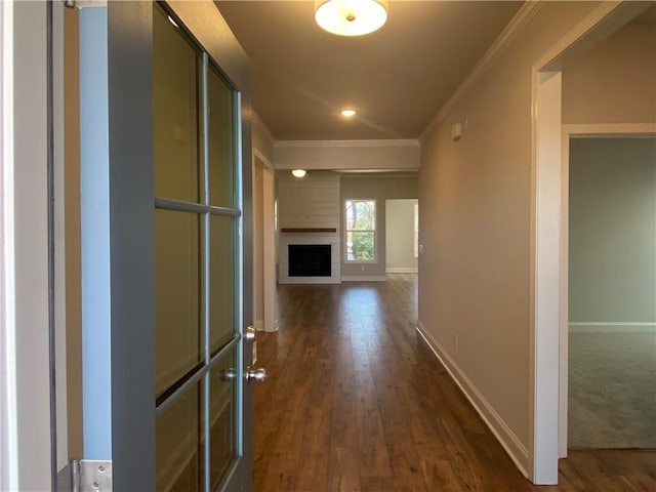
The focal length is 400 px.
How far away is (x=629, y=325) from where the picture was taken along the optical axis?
16.1ft

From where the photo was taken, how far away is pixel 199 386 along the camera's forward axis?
3.47 ft

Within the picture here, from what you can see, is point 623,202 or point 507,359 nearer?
point 507,359

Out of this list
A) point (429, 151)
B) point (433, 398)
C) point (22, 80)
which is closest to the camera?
point (22, 80)

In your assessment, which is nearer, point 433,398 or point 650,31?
point 650,31

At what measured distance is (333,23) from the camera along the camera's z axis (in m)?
1.78

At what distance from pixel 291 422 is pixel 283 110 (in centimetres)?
274

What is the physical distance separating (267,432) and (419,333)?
2853mm

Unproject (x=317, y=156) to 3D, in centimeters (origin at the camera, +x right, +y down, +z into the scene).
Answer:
(-14, -117, 525)

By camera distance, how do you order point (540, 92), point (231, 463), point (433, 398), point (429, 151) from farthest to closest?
point (429, 151) > point (433, 398) > point (540, 92) > point (231, 463)

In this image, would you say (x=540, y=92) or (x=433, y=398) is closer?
(x=540, y=92)

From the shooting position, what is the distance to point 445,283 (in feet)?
12.6

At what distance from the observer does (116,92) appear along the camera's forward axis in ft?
2.05

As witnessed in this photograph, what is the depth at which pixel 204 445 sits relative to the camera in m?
1.13

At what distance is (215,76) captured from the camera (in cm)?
115

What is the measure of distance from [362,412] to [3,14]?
2.83m

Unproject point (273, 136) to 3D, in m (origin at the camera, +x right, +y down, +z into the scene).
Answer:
(-0.67, -1.34, 4.95)

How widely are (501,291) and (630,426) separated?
1268 mm

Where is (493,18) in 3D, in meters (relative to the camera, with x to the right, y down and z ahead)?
(0.89, -1.23, 2.17)

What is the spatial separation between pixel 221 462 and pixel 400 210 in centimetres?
1122

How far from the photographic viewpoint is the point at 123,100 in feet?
2.11

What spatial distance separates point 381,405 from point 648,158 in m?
4.47

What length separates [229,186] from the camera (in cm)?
128
